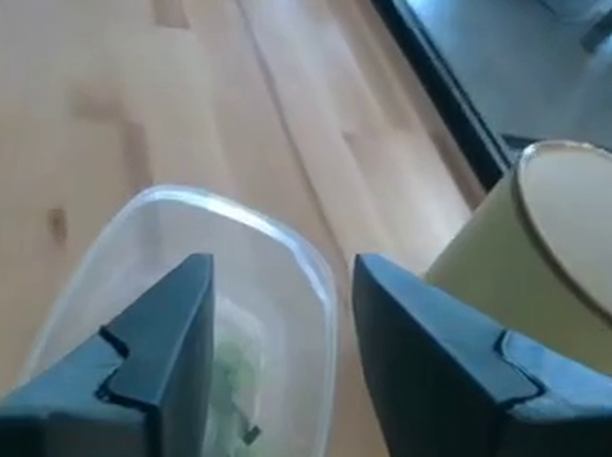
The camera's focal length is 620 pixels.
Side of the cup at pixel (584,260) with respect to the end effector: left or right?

right

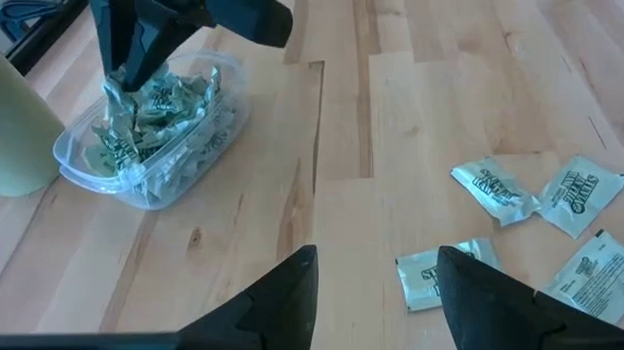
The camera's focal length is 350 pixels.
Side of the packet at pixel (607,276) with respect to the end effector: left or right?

right

